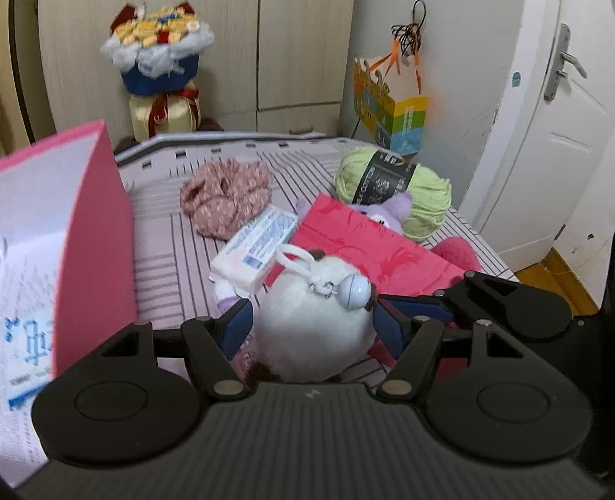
Which is at less depth: the spot at <409, 281> or the spot at <197, 364>?
Options: the spot at <409, 281> | the spot at <197, 364>

the spot at <197, 364>

For this image, determine the depth of the spot at <314, 117>.
Options: 0.738 m | 1.067 m

1.067 m

From the camera, how far is the spot at <290, 194>?
Options: 0.946 m | 0.553 m | 0.323 m | 0.188 m

0.323 m

the depth at the spot at <344, 83>?
Options: 0.511 m | 1.011 m | 2.000 m

1.011 m

What's the z-distance of the spot at <177, 295> from the camera?
Options: 0.103 m | 0.219 m

0.219 m

